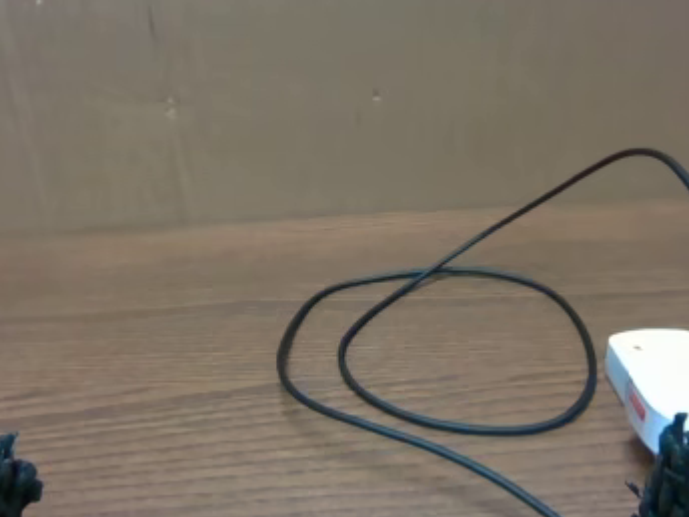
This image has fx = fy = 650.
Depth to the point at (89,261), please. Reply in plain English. 58.7 centimetres or so.
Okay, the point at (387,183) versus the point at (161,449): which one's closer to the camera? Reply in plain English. The point at (161,449) is the nearer one.
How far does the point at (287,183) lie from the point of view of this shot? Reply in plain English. About 63.0 centimetres.
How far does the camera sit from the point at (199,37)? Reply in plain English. 57.1 centimetres.
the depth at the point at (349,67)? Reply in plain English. About 58.1 centimetres.
